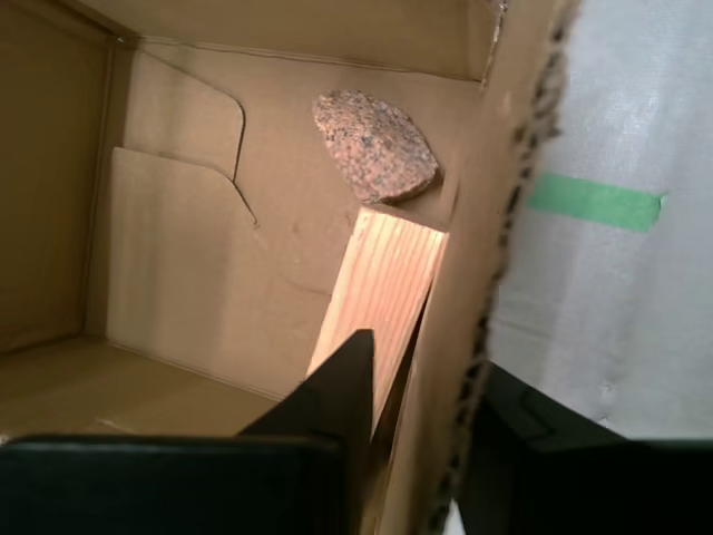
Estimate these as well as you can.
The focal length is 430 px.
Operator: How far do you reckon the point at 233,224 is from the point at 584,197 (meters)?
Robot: 0.191m.
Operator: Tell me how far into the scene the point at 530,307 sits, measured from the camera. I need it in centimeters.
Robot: 22.6cm.
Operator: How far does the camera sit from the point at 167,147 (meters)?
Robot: 0.260m.
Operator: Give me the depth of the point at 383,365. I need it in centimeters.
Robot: 17.6cm.
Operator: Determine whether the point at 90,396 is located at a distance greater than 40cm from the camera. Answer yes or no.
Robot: No.
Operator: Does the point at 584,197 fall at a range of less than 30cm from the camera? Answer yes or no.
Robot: Yes.
